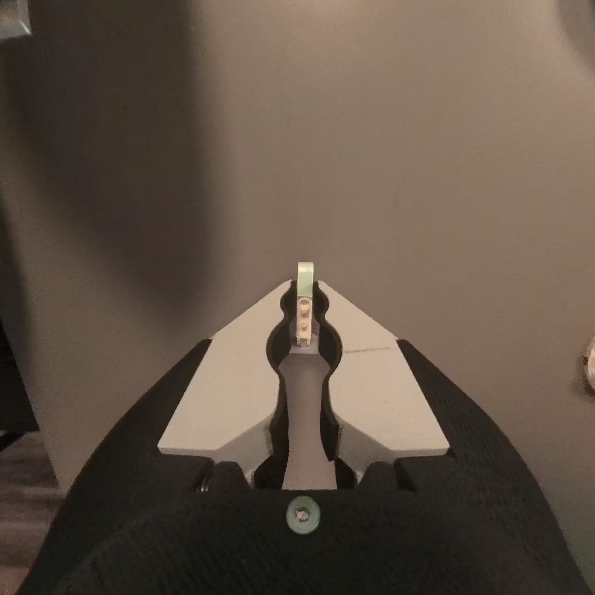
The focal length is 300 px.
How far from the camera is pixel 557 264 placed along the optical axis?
15.7 cm

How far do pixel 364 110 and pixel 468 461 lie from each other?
15.5cm

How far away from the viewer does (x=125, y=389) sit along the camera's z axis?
199 millimetres

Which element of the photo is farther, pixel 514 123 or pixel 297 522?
pixel 514 123

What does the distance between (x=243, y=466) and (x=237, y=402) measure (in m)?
0.015

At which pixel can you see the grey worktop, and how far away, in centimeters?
(411, 148), 15.1 centimeters

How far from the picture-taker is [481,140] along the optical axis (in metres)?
0.147

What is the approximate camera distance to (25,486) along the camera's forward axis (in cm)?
127.0

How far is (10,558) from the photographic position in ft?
4.515

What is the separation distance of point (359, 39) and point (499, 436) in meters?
0.171

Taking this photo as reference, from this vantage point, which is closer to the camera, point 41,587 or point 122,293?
point 41,587

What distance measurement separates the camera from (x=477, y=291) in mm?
164

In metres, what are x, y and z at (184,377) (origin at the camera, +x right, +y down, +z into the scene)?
(-0.031, 0.023, 0.082)

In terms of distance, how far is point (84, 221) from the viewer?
175 millimetres

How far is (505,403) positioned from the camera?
177 mm

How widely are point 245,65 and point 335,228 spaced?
89mm

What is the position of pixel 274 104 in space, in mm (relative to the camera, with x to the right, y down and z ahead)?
(-11, -96, 152)
